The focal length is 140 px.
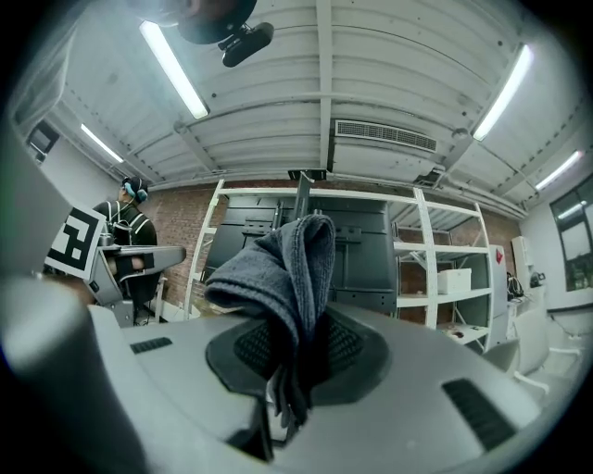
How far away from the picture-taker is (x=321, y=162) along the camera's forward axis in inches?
74.50

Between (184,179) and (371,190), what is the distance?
355.9 centimetres

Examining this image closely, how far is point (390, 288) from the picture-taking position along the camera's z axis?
63.4 centimetres

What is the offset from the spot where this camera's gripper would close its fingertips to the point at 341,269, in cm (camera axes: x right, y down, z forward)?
(22.9, 14.0, 60.7)

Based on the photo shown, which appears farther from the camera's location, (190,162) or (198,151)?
(190,162)

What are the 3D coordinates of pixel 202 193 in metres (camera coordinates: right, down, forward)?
(-1.854, -0.757, 2.329)

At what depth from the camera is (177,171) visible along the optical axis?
250.7cm

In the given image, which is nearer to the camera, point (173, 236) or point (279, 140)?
point (279, 140)

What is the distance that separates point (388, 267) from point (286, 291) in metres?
0.79

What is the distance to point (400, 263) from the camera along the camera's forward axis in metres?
1.40

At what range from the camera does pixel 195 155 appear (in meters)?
1.93

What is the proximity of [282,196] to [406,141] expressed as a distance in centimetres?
153.3

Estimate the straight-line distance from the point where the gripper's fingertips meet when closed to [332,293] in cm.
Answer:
62.4

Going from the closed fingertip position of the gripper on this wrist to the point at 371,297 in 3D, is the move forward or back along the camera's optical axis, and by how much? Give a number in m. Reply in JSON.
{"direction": "forward", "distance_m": 0.510}

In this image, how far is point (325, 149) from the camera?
165.8 centimetres

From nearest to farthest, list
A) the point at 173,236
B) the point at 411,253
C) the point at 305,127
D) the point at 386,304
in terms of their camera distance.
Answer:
the point at 386,304
the point at 411,253
the point at 305,127
the point at 173,236

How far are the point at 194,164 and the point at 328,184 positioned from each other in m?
2.69

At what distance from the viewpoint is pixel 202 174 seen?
92.20 inches

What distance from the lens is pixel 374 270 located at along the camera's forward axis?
2.243 feet

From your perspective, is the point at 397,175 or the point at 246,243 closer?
the point at 246,243

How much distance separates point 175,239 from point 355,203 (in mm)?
2880

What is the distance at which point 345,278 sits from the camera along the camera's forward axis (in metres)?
0.69

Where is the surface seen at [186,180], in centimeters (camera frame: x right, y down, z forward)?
(-233.3, -110.7, 234.9)

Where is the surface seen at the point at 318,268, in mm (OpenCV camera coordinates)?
(12, 22, 85)

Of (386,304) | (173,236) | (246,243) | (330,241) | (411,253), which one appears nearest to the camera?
(330,241)

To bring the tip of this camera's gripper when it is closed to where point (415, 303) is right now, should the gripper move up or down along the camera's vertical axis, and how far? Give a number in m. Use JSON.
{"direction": "down", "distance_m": 0.450}

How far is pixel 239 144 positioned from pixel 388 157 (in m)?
2.15
